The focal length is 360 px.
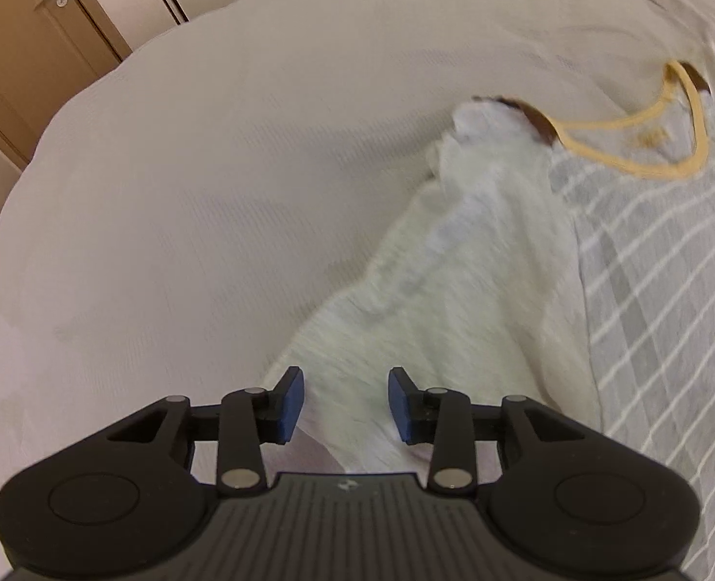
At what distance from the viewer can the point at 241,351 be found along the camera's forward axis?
172 millimetres

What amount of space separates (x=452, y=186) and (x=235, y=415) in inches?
6.15

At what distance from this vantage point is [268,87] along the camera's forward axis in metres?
0.296

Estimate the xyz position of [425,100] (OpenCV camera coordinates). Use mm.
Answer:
(50, -138, 236)

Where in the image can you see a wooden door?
(24, 40)

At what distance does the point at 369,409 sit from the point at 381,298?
52 millimetres

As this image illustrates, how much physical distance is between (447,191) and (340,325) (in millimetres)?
91

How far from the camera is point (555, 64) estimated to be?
0.771 feet

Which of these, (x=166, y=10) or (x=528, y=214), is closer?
(x=528, y=214)

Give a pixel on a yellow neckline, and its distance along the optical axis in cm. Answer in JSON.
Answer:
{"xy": [646, 166], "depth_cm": 17.2}

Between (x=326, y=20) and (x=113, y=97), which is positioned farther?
(x=113, y=97)

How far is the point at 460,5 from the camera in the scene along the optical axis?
32.3cm

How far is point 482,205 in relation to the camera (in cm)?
17.8

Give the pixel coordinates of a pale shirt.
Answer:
(670, 293)

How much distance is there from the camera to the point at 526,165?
0.185 m

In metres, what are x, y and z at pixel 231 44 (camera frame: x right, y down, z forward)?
(-0.172, -0.341, 0.398)

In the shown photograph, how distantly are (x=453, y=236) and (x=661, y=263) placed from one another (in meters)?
0.120

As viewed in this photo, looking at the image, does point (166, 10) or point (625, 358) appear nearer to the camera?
point (625, 358)

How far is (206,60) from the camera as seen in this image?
1.279ft

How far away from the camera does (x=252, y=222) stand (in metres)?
0.214

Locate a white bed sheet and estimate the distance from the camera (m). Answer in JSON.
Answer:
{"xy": [208, 196], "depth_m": 0.237}
